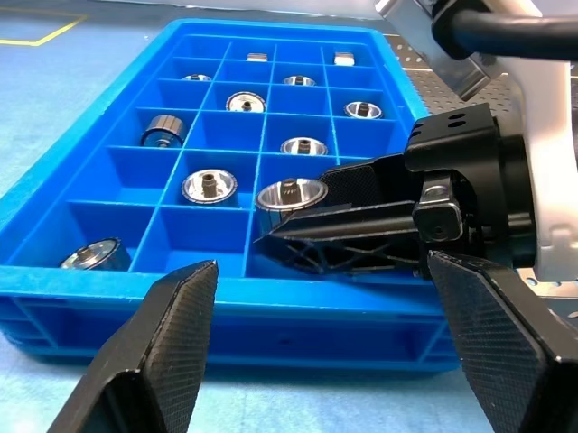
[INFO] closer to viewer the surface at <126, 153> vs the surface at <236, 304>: The surface at <236, 304>.
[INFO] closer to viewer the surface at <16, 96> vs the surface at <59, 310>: The surface at <59, 310>.
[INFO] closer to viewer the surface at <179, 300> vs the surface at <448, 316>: The surface at <179, 300>.
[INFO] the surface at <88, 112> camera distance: 22.3 cm.
